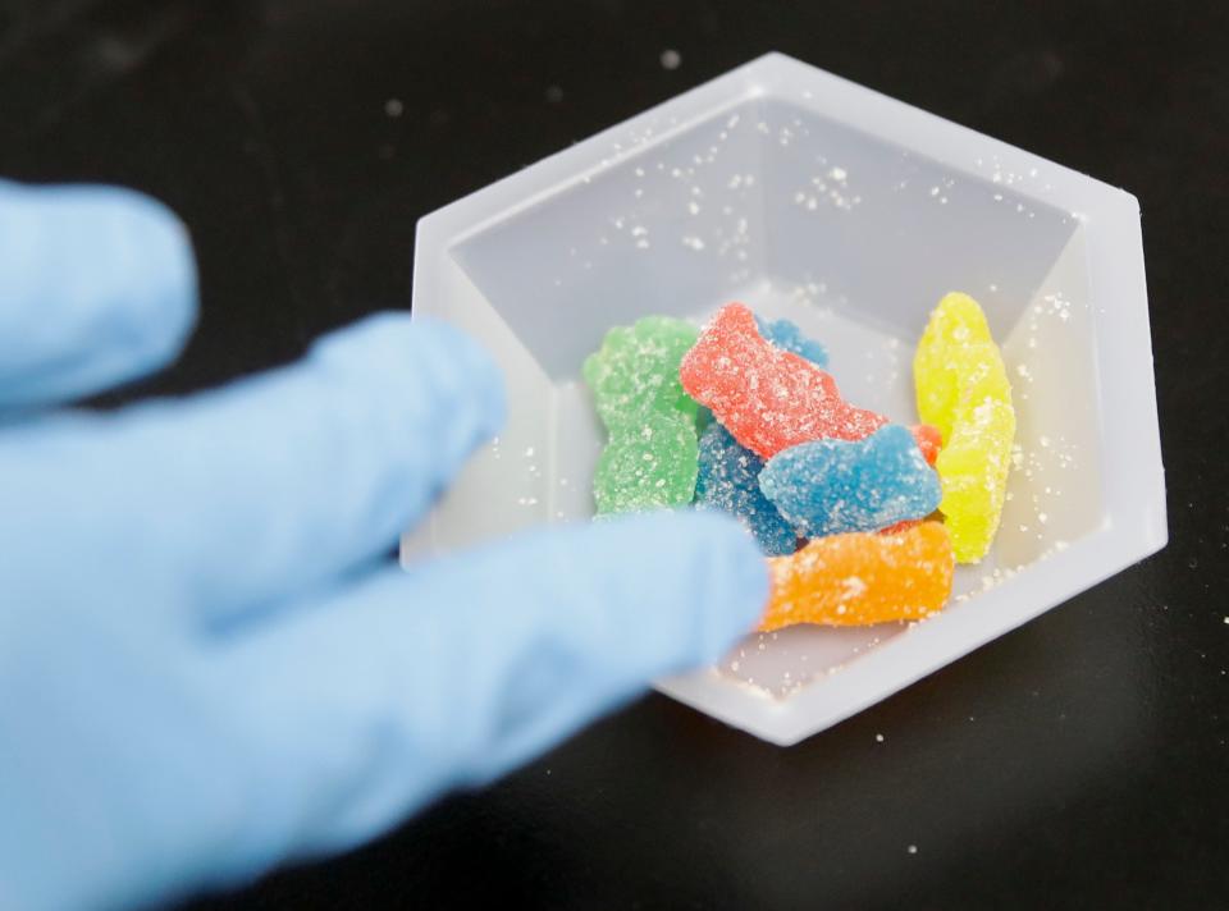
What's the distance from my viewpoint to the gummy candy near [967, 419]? About 20 cm
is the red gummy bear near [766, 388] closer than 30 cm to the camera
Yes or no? Yes
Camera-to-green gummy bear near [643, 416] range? About 21 cm
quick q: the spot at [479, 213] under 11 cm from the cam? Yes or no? No
